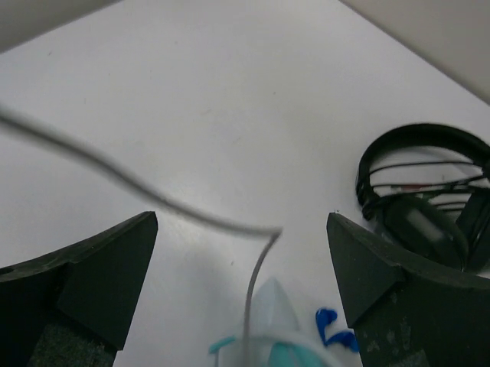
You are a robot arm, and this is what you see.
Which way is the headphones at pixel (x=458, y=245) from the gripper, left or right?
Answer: right
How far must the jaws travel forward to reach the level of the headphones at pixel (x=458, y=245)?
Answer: around 4.6 cm
